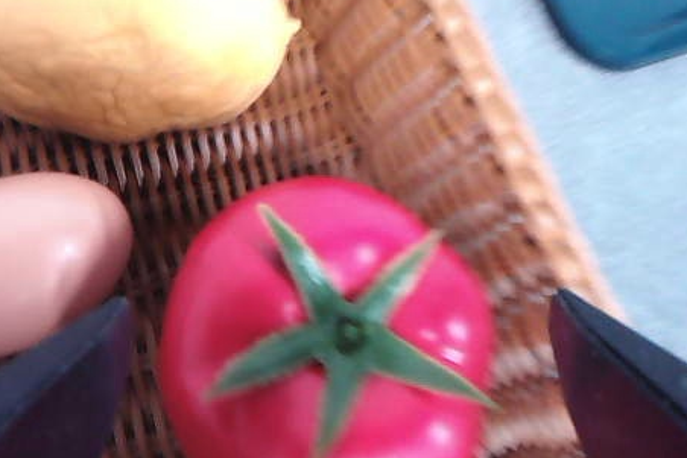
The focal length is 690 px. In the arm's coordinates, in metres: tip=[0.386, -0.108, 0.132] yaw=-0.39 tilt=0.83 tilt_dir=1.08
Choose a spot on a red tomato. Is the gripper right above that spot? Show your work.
Red tomato: at (329, 344)
Where the gripper would land: (338, 337)
Offset right in the image ≈ -0.001 m
Offset up in the image ≈ -0.002 m
Image right, in the arm's axes = (cos(yaw), sin(yaw)) = (cos(-0.39), sin(-0.39)) = (0.925, -0.380)
Image up, in the arm's axes = (-sin(yaw), cos(yaw)) = (0.380, 0.925)
Move = offset right × image right + offset up × image up = -0.001 × (0.925, -0.380) + (-0.002) × (0.380, 0.925) = (-0.002, -0.001) m
New position = tip + move = (0.386, -0.108) + (-0.002, -0.001) = (0.384, -0.109) m
Length of the move = √((-0.002)² + (-0.001)²) = 0.002 m
Lined up (within 0.02 m)? 0.002 < 0.02, so yes
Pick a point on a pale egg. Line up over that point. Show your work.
Pale egg: at (0, 262)
Where the gripper would land: (338, 337)
Offset right in the image ≈ -0.080 m
Offset up in the image ≈ 0.022 m
Image right, in the arm's axes = (cos(yaw), sin(yaw)) = (cos(-0.39), sin(-0.39)) = (0.925, -0.380)
Image up, in the arm's axes = (-sin(yaw), cos(yaw)) = (0.380, 0.925)
Move = offset right × image right + offset up × image up = -0.080 × (0.925, -0.380) + 0.022 × (0.380, 0.925) = (-0.066, 0.051) m
New position = tip + move = (0.386, -0.108) + (-0.066, 0.051) = (0.320, -0.057) m
Length of the move = √((-0.066)² + 0.051²) = 0.083 m
Already lined up (within 0.02 m)? 0.083 ≥ 0.02, so no
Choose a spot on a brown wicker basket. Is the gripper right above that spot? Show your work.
Brown wicker basket: at (430, 70)
Where the gripper would land: (338, 337)
Offset right in the image ≈ 0.030 m
Offset up in the image ≈ 0.082 m
Image right, in the arm's axes = (cos(yaw), sin(yaw)) = (cos(-0.39), sin(-0.39)) = (0.925, -0.380)
Image up, in the arm's axes = (-sin(yaw), cos(yaw)) = (0.380, 0.925)
Move = offset right × image right + offset up × image up = 0.030 × (0.925, -0.380) + 0.082 × (0.380, 0.925) = (0.059, 0.064) m
New position = tip + move = (0.386, -0.108) + (0.059, 0.064) = (0.445, -0.044) m
Length of the move = √(0.059² + 0.064²) = 0.087 m
Lined up (within 0.02 m)? 0.087 ≥ 0.02, so no
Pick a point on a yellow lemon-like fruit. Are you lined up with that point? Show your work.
Yellow lemon-like fruit: at (104, 17)
Where the gripper would land: (338, 337)
Offset right in the image ≈ -0.059 m
Offset up in the image ≈ 0.081 m
Image right, in the arm's axes = (cos(yaw), sin(yaw)) = (cos(-0.39), sin(-0.39)) = (0.925, -0.380)
Image up, in the arm's axes = (-sin(yaw), cos(yaw)) = (0.380, 0.925)
Move = offset right × image right + offset up × image up = -0.059 × (0.925, -0.380) + 0.081 × (0.380, 0.925) = (-0.024, 0.097) m
New position = tip + move = (0.386, -0.108) + (-0.024, 0.097) = (0.362, -0.011) m
Length of the move = √((-0.024)² + 0.097²) = 0.100 m
Lined up (within 0.02 m)? 0.100 ≥ 0.02, so no
